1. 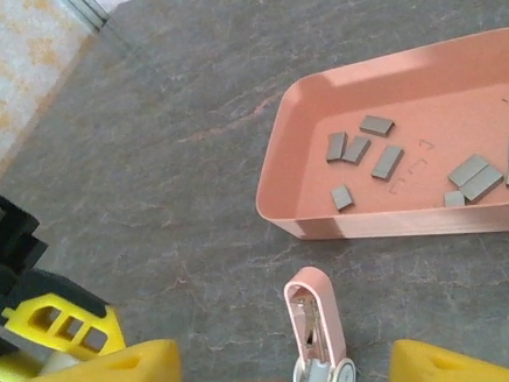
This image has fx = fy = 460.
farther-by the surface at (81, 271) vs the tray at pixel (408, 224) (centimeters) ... 19.5
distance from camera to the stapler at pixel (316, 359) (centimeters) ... 25.6
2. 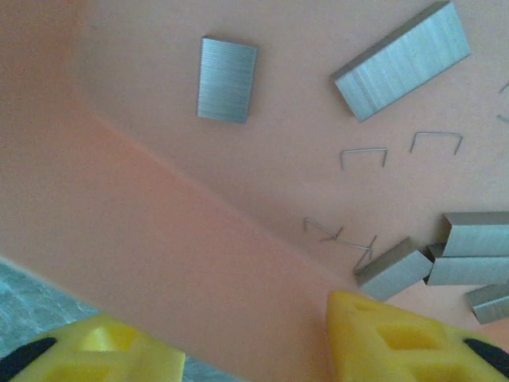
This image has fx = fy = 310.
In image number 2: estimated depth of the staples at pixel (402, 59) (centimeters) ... 6.9
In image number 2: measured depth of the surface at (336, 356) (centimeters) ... 8.2
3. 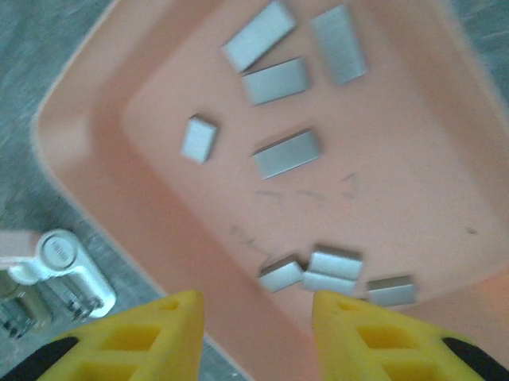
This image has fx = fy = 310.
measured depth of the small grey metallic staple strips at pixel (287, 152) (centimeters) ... 13.6
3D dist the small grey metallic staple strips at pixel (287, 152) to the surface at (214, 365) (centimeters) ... 16.4
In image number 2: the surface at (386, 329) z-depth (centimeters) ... 7.0
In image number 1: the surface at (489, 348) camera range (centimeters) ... 23.0
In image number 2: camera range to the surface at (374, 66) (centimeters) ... 7.0
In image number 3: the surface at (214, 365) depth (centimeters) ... 21.3
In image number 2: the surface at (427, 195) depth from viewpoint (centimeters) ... 9.3
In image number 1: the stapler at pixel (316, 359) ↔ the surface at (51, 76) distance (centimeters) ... 76.1
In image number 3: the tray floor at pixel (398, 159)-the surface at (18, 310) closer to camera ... tray floor at pixel (398, 159)
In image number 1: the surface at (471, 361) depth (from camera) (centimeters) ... 7.7
